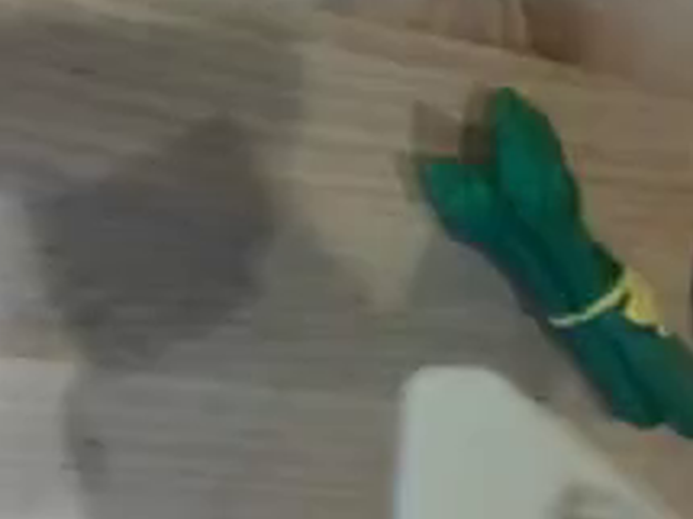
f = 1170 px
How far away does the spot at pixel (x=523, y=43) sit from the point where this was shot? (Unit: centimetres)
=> 30.1 cm
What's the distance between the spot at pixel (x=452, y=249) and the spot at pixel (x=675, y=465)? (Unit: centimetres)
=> 9.1 cm
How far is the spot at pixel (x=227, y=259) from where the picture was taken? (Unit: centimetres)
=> 27.8 cm
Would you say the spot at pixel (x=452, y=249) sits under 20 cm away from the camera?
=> No
